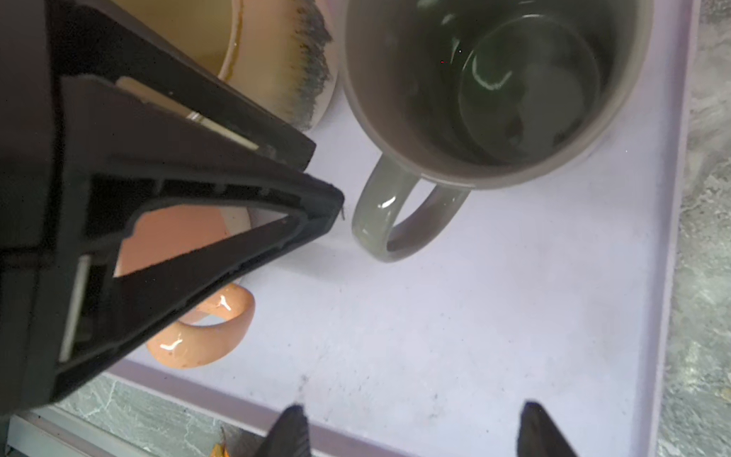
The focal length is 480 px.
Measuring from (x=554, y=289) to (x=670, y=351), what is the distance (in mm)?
52

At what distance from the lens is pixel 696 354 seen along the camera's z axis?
0.655 ft

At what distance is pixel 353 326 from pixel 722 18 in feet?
0.725

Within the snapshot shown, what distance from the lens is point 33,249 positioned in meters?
0.086

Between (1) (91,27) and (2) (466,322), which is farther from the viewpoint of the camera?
(2) (466,322)

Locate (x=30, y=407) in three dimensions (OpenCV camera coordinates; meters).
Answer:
(-0.067, 0.033, 0.110)

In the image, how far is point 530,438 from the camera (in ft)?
0.290

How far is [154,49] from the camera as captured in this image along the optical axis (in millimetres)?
121

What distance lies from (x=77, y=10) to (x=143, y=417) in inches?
11.50

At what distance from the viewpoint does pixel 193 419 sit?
32.5 centimetres

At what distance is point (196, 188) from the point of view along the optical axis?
10.5 cm

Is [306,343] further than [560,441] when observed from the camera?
Yes

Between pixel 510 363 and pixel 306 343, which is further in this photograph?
pixel 306 343

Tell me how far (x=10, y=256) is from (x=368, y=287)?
0.616ft

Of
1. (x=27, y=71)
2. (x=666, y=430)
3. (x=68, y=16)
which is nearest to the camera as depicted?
(x=27, y=71)

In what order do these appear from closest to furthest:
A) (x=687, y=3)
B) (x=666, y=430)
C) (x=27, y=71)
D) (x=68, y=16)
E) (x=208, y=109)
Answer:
(x=27, y=71) < (x=68, y=16) < (x=208, y=109) < (x=687, y=3) < (x=666, y=430)

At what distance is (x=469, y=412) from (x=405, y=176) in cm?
14.6

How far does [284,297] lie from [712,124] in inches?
8.99

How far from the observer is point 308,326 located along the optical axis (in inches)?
10.99

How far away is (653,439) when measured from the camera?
0.653 feet

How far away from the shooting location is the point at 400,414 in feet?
0.849

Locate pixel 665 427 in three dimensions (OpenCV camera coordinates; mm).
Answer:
(130, 79, 208)

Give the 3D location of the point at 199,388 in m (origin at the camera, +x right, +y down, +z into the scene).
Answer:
(-0.097, 0.087, 0.312)
